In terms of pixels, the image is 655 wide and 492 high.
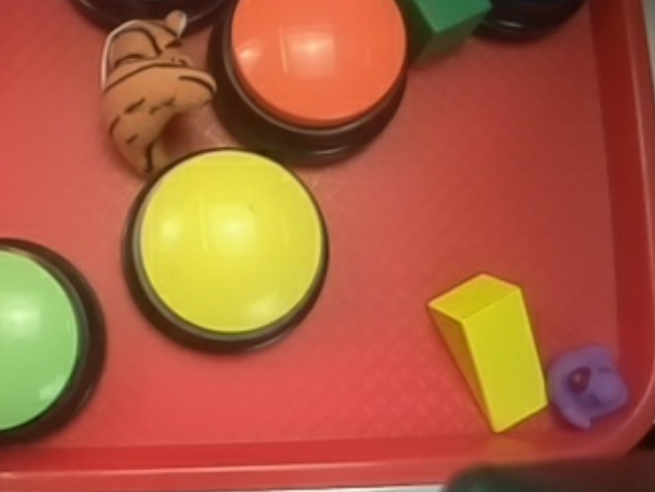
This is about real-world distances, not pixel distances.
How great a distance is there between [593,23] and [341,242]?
163 mm

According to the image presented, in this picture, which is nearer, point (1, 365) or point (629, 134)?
point (1, 365)

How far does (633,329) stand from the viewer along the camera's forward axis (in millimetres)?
330

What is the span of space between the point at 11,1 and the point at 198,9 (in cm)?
9.1

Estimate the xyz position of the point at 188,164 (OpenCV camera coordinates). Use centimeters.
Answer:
(-5.5, -3.4, 26.9)

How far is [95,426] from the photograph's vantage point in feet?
0.908

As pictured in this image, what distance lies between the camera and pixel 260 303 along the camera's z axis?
267mm

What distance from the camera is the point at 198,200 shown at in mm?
265

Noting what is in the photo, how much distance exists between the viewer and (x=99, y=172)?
29.5 centimetres

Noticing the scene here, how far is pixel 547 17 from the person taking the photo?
329 mm

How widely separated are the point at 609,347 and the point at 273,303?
0.550ft

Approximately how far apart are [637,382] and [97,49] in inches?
11.43

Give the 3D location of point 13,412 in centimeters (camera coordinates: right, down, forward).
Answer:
(-11.9, 6.3, 23.4)

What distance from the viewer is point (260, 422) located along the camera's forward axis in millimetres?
293

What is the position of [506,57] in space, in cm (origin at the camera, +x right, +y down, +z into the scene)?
(8.4, -8.8, 34.3)

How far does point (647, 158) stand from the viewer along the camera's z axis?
33.1cm

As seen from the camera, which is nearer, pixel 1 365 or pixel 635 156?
pixel 1 365

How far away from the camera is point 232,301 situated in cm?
26.4

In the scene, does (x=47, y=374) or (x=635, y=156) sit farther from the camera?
(x=635, y=156)

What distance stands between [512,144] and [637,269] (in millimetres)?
81

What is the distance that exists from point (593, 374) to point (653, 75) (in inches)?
6.06
